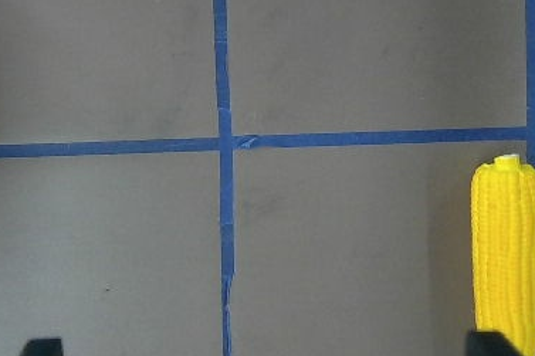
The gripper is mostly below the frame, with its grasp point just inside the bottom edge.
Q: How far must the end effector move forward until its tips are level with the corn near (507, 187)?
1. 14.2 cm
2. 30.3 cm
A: 2. 30.3 cm
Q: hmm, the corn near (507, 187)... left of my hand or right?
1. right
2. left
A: 1. right
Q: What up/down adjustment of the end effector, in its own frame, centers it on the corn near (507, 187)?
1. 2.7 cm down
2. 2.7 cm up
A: 1. 2.7 cm down
